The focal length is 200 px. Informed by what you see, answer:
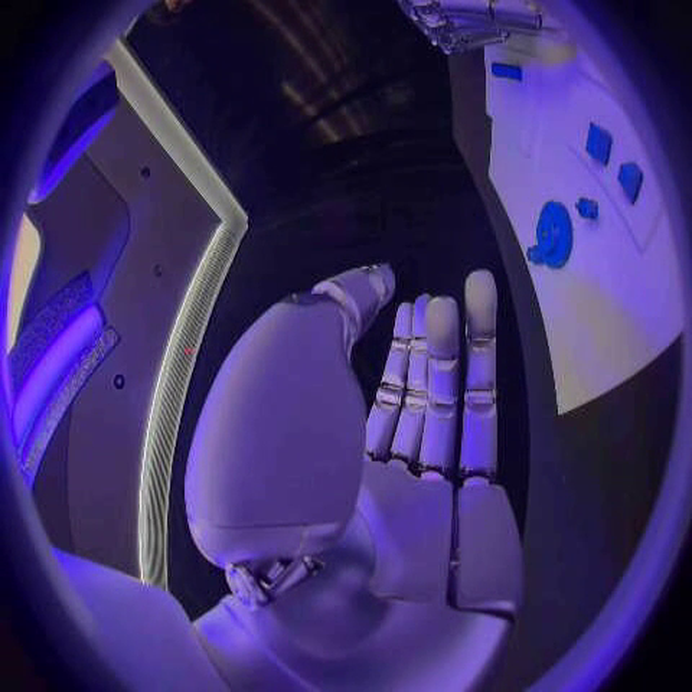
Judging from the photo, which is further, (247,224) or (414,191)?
(247,224)

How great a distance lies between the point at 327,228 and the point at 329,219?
60mm

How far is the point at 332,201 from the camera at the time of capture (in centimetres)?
107.8

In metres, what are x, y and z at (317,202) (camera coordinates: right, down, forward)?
(-0.195, -0.751, 1.135)

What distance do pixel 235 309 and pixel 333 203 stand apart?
0.826m

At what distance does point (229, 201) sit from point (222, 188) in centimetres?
12.0

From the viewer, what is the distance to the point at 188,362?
1172 millimetres

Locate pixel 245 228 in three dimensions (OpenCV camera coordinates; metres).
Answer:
(-0.920, -0.849, 1.496)

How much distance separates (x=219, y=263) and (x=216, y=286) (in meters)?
0.155

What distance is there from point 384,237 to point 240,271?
3.486 ft

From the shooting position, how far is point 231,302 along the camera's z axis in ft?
3.946

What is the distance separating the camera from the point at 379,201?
925 millimetres

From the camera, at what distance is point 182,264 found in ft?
3.545

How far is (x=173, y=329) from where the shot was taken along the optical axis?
1.074 metres

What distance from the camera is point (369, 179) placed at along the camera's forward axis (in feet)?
3.320

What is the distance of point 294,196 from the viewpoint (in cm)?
128.6

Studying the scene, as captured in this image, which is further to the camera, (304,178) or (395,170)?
(304,178)

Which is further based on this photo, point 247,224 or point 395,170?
point 247,224

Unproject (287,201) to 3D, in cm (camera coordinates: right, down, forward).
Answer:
(-46.6, -89.9, 131.0)

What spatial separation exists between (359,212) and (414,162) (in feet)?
1.476

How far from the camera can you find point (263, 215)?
1.412 meters
